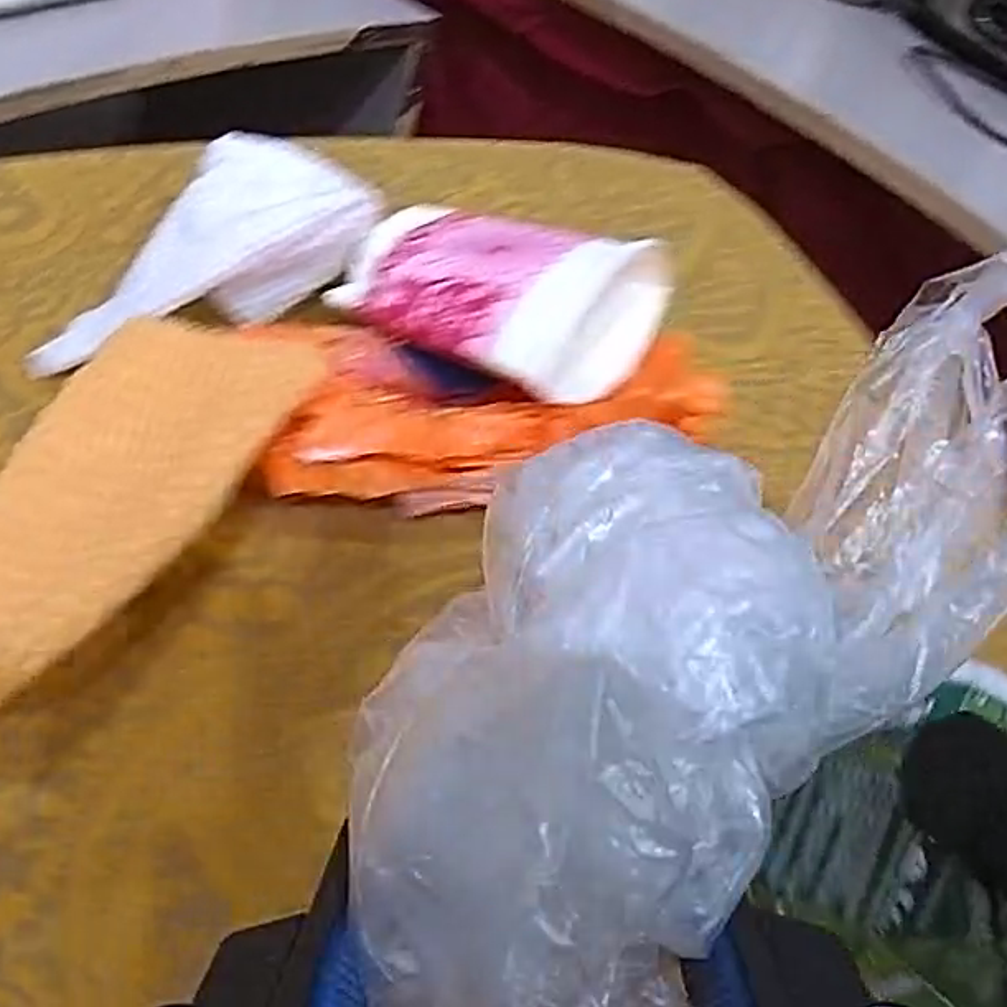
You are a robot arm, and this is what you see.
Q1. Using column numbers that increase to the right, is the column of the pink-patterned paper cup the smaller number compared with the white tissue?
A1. No.

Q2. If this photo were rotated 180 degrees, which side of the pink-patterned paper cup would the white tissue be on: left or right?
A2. Right.

